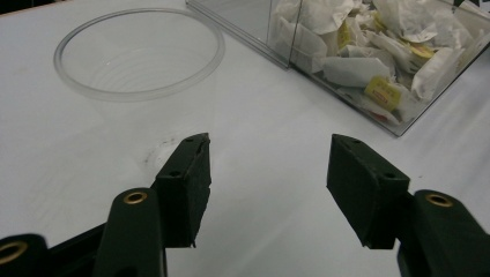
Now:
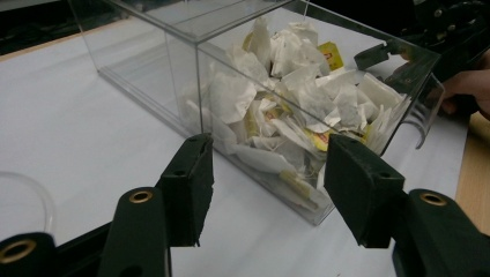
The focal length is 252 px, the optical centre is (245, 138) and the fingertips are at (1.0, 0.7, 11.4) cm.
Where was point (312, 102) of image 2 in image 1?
[409, 16]
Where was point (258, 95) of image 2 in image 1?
[352, 11]
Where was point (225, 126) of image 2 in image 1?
[318, 38]
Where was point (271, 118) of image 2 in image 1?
[366, 29]
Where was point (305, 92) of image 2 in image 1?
[403, 8]
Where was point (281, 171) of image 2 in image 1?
[371, 78]
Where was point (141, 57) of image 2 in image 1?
out of view
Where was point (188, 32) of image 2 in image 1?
out of view
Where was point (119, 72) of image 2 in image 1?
[207, 5]
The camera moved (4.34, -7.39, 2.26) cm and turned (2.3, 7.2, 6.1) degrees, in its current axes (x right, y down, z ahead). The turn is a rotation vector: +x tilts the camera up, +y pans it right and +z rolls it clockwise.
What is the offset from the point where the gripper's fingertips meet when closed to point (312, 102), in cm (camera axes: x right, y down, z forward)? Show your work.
Match in image 1: (409, 16)
Lens distortion: small
With the camera's turn undone = (409, 16) rotated by (-2.3, -7.2, -6.1) degrees = (353, 22)
Parallax in y = 22 - 102 = -80 px
Pixels from centre = 22 - 138 = -116 px
Depth = (focal length * move down - pixels from centre * move ahead) / parallax = (252 * (-7.39) - (-116) * 2.26) / (-80) = (-1862.28 - (-262.16)) / (-80) = -1600.12 / (-80) = 20.0 cm
Right of the camera = (x - centre x) * depth / focal length = (312 - 245) * 20.0 / 252 = 5.3 cm
Down from the camera = (y - centre y) * depth / focal length = (102 - 138) * 20.0 / 252 = -2.9 cm
Offset = (right, down, depth) - fingertips = (5.3, -2.9, 20.0) - (1.0, 0.7, 11.4) = (4.3, -3.6, 8.6) cm
Between the fingers? no
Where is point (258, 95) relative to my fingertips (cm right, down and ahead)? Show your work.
Match in image 1: (352, 11)
Lens distortion: small
With the camera's turn undone = (352, 11) rotated by (-2.3, -7.2, -6.1) degrees = (302, 20)
Parallax in y = 20 - 95 = -75 px
Pixels from centre = 20 - 138 = -118 px
Depth = (focal length * move down - pixels from centre * move ahead) / parallax = (252 * (-7.39) - (-118) * 2.26) / (-75) = (-1862.28 - (-266.68)) / (-75) = -1595.6 / (-75) = 21.3 cm
Right of the camera = (x - centre x) * depth / focal length = (258 - 245) * 21.3 / 252 = 1.1 cm
Down from the camera = (y - centre y) * depth / focal length = (95 - 138) * 21.3 / 252 = -3.6 cm
Offset = (right, down, depth) - fingertips = (1.1, -3.6, 21.3) - (1.0, 0.7, 11.4) = (0.1, -4.3, 9.9) cm
Between the fingers? no
